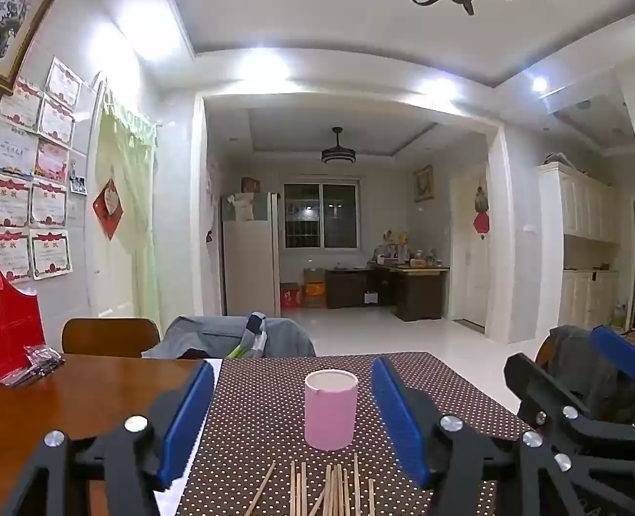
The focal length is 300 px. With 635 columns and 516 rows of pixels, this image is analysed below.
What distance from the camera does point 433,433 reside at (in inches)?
2.79

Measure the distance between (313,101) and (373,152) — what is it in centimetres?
242.6

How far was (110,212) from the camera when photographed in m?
1.619

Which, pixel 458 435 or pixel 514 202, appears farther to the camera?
pixel 514 202

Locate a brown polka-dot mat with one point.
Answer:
(429, 387)

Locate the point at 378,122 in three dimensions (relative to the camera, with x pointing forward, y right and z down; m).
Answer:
(3.577, 0.813, -1.769)

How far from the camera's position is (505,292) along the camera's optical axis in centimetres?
274.6

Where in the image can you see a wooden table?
(21, 424)

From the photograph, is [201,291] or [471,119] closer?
[201,291]

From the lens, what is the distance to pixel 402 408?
0.084 meters

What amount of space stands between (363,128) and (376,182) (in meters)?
1.409

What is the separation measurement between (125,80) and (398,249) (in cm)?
445.9

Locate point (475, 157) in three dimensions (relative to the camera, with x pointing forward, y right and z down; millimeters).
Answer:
(3239, 1984, -1292)

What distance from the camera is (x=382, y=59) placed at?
200.6 centimetres

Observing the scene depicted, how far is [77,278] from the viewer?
3.640 feet

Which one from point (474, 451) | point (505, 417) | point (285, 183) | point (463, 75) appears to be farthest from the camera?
point (285, 183)

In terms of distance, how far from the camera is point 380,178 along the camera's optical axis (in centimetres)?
509.6

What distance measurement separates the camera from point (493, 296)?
2.920 m

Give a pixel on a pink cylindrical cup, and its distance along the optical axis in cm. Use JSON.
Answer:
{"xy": [331, 409], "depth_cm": 37.9}

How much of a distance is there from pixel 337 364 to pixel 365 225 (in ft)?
14.726
